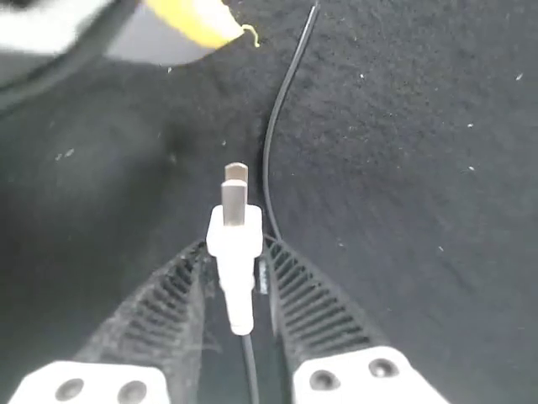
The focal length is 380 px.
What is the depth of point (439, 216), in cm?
19.4
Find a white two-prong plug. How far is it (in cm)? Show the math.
Location: (234, 239)
Opposite edges: (208, 249), (261, 249)
Apparent span = 261 - 208 = 53 px
Real span ~ 1.7 cm
Distance from the camera = focal length * real span / apparent span = 380 * 1.7 / 53 = 12.2 cm
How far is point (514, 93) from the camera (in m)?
0.212
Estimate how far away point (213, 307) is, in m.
0.163
